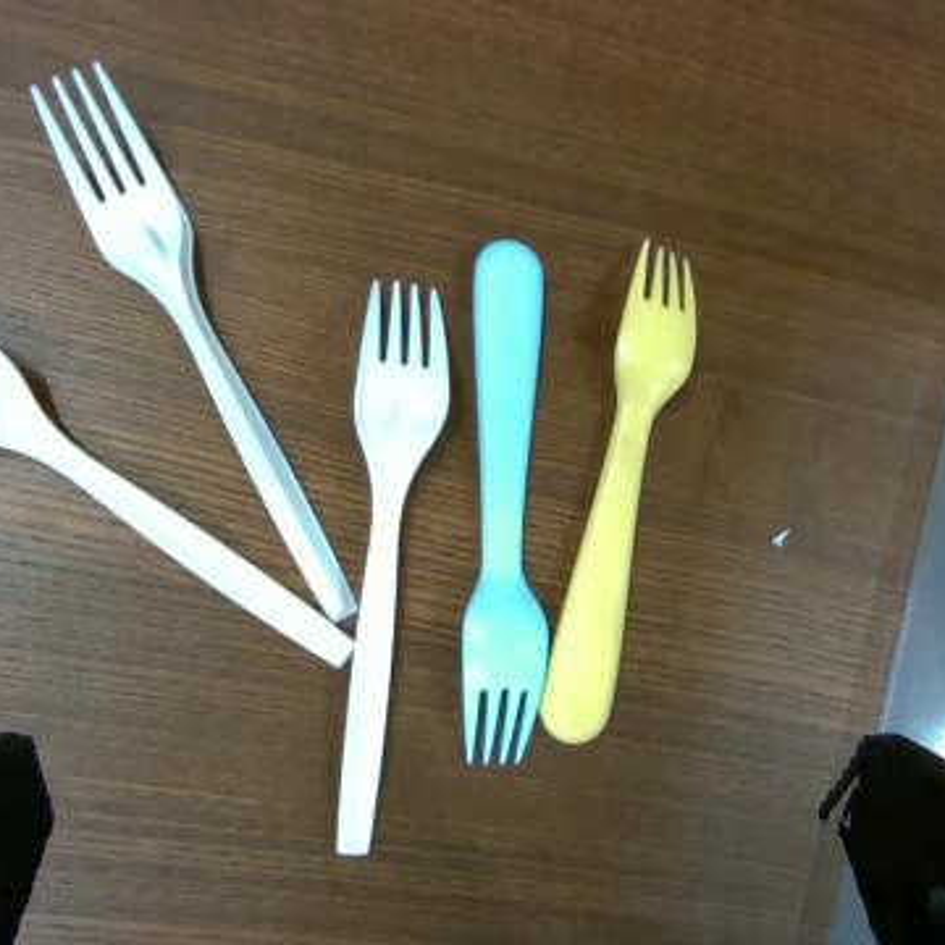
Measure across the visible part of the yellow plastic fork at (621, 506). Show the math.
True size ≈ 15.7 cm
Opposite edges: (573, 740), (674, 255)
Apparent size = √((674 - 573)² + (740 - 255)²) = 495 px
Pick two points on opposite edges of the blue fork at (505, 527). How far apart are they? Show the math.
True size ≈ 15.6 cm
Opposite edges: (505, 242), (505, 762)
Apparent size = 762 - 242 = 520 px
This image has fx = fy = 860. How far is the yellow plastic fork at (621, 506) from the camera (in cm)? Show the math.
Depth = focal length · true size / apparent size = 860 · 15.7 / 495 = 27.3 cm
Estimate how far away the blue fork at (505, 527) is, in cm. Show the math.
Depth = focal length · true size / apparent size = 860 · 15.6 / 520 = 25.8 cm
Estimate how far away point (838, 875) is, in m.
0.265
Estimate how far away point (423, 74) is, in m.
0.275
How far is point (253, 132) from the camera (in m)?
0.263
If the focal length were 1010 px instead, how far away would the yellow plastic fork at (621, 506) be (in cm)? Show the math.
Depth = focal length · true size / apparent size = 1010 · 15.7 / 495 = 32.0 cm
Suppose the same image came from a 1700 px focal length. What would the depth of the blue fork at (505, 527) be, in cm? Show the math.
Depth = focal length · true size / apparent size = 1700 · 15.6 / 520 = 51.0 cm
